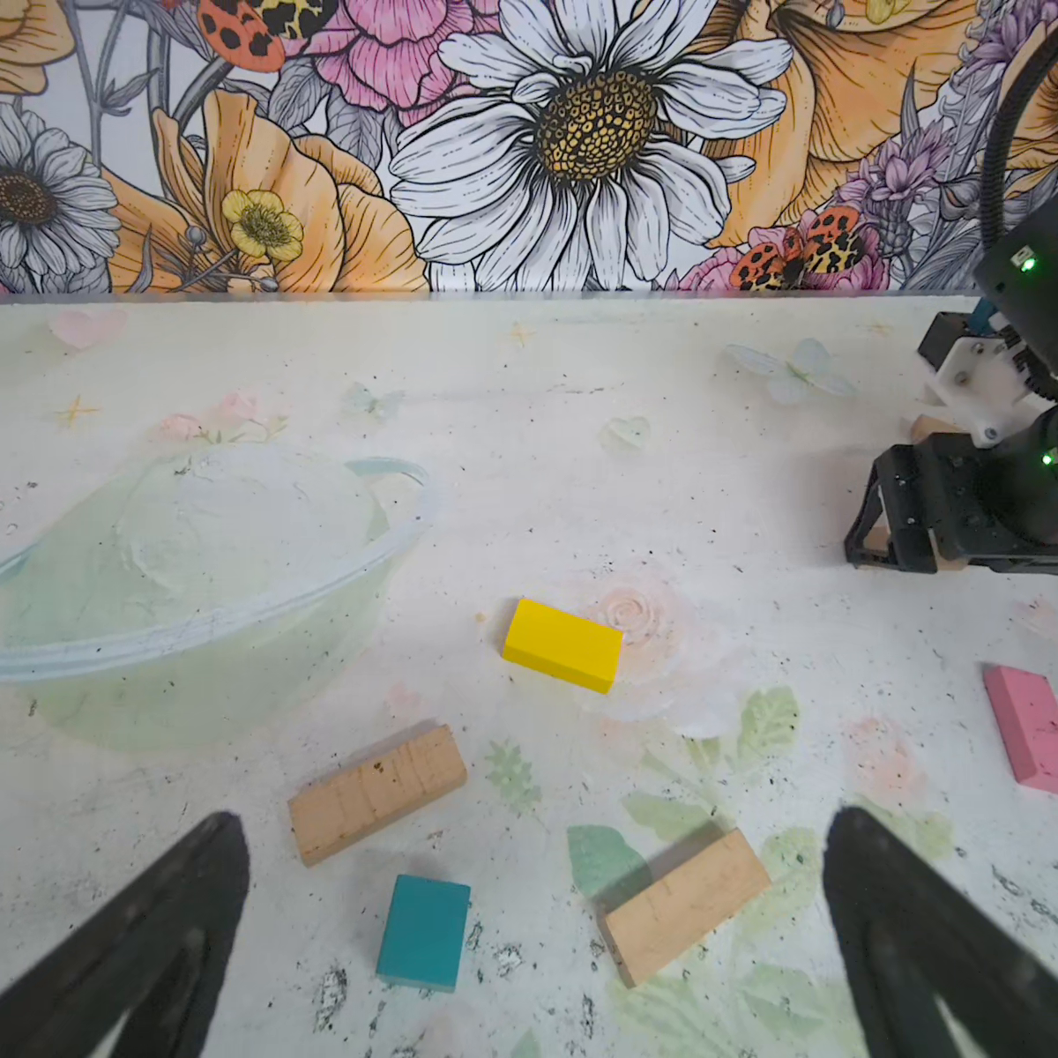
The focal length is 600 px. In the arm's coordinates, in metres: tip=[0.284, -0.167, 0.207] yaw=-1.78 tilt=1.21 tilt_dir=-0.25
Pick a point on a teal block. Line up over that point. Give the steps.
Teal block: pixel (422, 931)
Spot straight below the gripper: (471, 1001)
Gap right in the image ≈ -0.022 m
Gap up in the image ≈ 0.017 m
Image right, in the arm's axes = (cos(yaw), sin(yaw)) = (cos(-1.78), sin(-1.78)) = (-0.208, -0.978)
Image up, in the arm's axes = (-sin(yaw), cos(yaw)) = (0.978, -0.208)
Move = gap right × image right + gap up × image up = -0.022 × (-0.208, -0.978) + 0.017 × (0.978, -0.208) = (0.021, 0.018) m
Target = tip + move = (0.284, -0.167) + (0.021, 0.018) = (0.305, -0.149) m
Distance to move = √(0.021² + 0.018²) = 0.028 m
Lined up before moving (within 0.02 m)? 0.028 ≥ 0.02, so no
